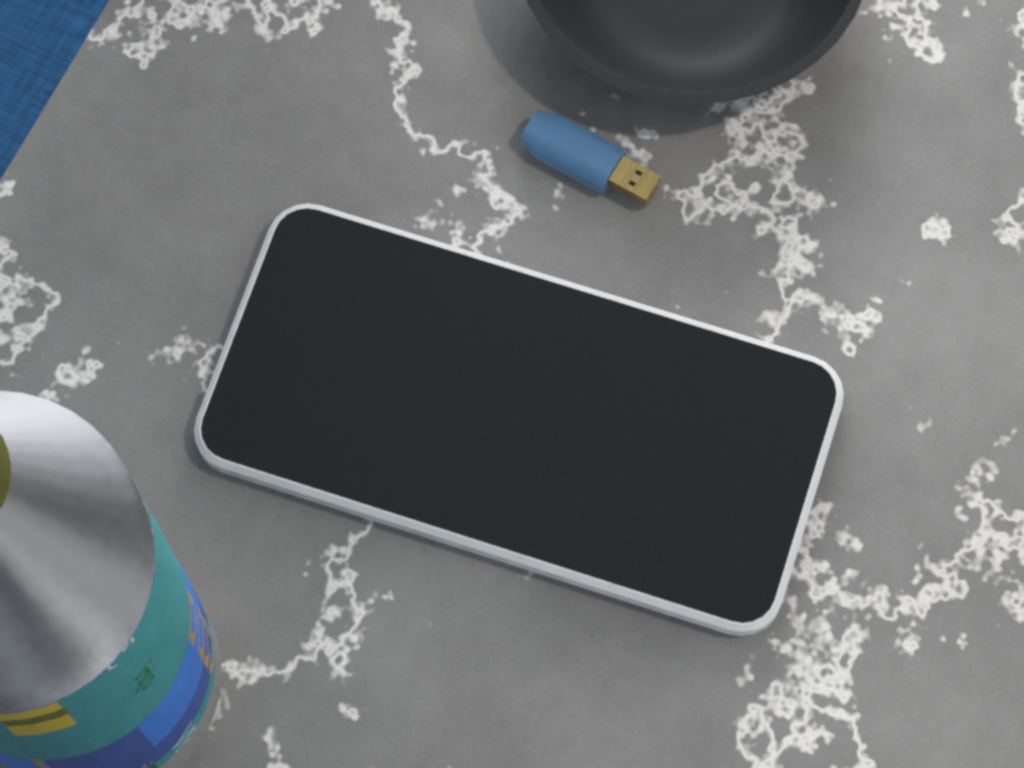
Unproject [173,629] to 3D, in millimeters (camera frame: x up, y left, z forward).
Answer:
(-55, 76, 576)

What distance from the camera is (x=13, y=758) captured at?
1.949 ft

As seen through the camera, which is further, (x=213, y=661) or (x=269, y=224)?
(x=269, y=224)

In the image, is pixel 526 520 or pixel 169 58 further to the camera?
pixel 169 58

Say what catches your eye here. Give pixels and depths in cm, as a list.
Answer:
- phone (522, 418): 67.1 cm

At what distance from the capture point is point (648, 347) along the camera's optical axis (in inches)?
26.65

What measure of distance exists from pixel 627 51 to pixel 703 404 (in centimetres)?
10.4

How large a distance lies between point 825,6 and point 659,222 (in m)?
0.07

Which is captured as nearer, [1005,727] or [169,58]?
[1005,727]

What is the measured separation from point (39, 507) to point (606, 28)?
272mm

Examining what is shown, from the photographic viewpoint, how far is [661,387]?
2.210 ft

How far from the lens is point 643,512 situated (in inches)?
26.12

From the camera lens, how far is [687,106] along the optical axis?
70.7cm

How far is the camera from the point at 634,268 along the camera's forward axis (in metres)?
0.69

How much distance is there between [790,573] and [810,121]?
129mm

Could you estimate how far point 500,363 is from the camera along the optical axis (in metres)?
0.68

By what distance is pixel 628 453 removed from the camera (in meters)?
0.67

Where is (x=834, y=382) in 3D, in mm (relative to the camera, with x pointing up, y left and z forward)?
(0, -84, 674)
